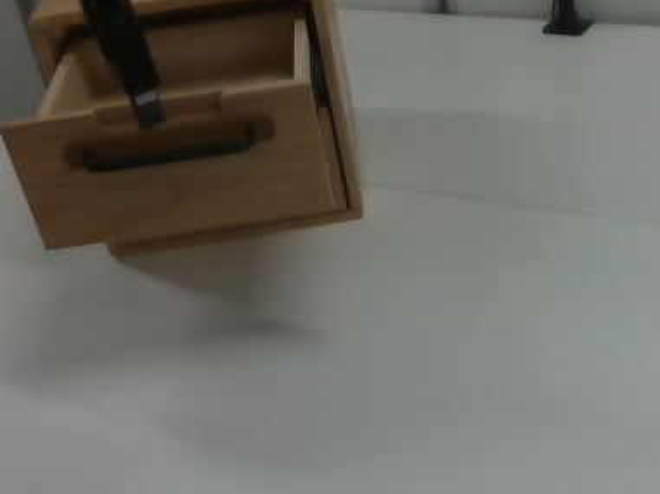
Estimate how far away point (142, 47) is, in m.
0.79
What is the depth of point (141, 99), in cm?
82.9
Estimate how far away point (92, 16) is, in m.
0.81
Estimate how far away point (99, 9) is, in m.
0.80
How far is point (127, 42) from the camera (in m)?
0.78
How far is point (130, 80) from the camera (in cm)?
79.8
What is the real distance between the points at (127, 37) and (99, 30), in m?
0.05
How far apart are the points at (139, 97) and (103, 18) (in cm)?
6.7
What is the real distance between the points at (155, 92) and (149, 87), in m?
0.03
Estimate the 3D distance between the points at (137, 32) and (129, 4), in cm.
5.2
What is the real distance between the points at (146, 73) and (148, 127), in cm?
5.4
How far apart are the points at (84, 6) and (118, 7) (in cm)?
5.0
